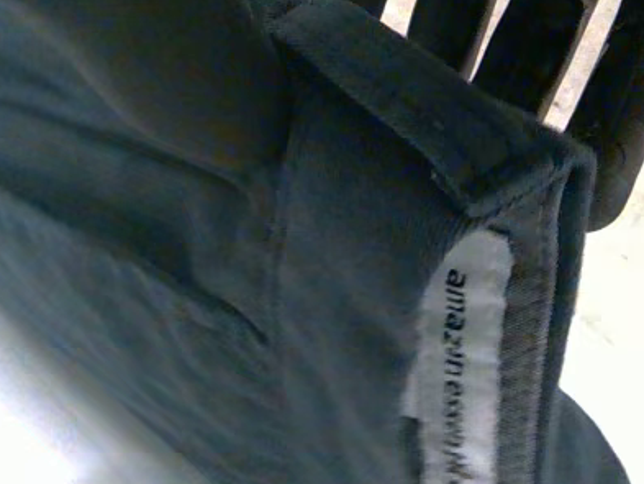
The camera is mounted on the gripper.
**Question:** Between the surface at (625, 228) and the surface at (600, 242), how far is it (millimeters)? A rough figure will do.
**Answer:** roughly 29 millimetres

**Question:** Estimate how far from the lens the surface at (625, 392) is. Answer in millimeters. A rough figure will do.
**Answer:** roughly 613 millimetres

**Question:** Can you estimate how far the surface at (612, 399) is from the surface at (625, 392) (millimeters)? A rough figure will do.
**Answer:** roughly 33 millimetres

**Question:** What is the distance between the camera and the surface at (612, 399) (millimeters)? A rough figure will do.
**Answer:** roughly 591 millimetres

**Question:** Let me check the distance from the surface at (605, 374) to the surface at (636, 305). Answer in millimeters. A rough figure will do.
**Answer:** roughly 90 millimetres

